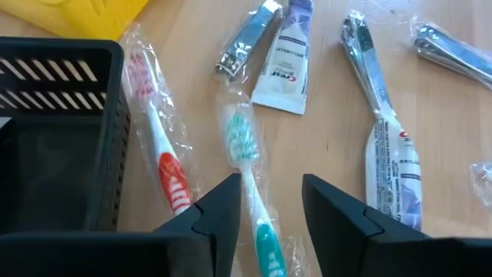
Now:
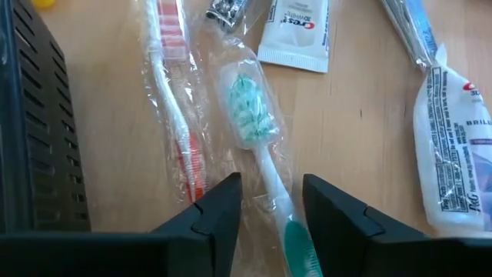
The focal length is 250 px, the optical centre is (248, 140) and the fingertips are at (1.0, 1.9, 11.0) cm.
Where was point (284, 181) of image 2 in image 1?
[261, 194]
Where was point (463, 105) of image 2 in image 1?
[399, 148]
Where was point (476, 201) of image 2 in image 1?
[399, 220]
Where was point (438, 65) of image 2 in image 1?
[381, 116]
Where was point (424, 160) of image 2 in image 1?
[370, 187]
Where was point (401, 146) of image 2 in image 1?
[357, 175]
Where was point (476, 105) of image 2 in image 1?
[407, 148]
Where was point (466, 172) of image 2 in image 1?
[395, 198]
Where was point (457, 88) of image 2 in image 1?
[396, 134]
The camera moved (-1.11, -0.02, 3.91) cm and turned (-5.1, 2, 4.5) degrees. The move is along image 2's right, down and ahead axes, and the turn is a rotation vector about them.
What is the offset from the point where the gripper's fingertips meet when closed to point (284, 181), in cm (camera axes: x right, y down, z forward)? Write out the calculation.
Same point in image 1: (261, 194)
Lens distortion: small
With the camera's turn undone = (261, 194) rotated by (5.1, -2, -4.5) degrees = (255, 170)
Shift in x = 255 − 284 = -29 px
Pixels from centre = 255 − 248 = 7 px
Depth = (focal length × move right − pixels from centre × move ahead) / shift = (250 × (-1.11) − 7 × 3.91) / (-29) = (-277.5 − 27.37) / (-29) = -304.87 / (-29) = 10.5 cm
Right of the camera = (x − centre x) × depth / focal length = (284 − 248) × 10.5 / 250 = 1.5 cm
Down from the camera = (y − centre y) × depth / focal length = (181 − 140) × 10.5 / 250 = 1.7 cm
Offset = (right, down, depth) − fingertips = (1.5, 1.7, 10.5) − (1.0, 1.9, 11.0) = (0.5, -0.2, -0.5) cm
If I closed now, would that point be between the fingertips? yes
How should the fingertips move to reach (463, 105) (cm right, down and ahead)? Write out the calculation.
Same point in image 1: (399, 148)
Lens distortion: small
With the camera's turn undone = (399, 148) rotated by (5.1, -2, -4.5) degrees = (387, 114)
Shift in x = 387 − 463 = -76 px
Pixels from centre = 387 − 248 = 139 px
Depth = (focal length × move right − pixels from centre × move ahead) / shift = (250 × (-1.11) − 139 × 3.91) / (-76) = (-277.5 − 543.49) / (-76) = -820.99 / (-76) = 10.8 cm
Right of the camera ≈ 9.5 cm
Down from the camera ≈ -1.5 cm
Offset = (right, down, depth) − fingertips = (9.5, -1.5, 10.8) − (1.0, 1.9, 11.0) = (8.5, -3.4, -0.2) cm
If I closed now, would that point be between the fingertips? no
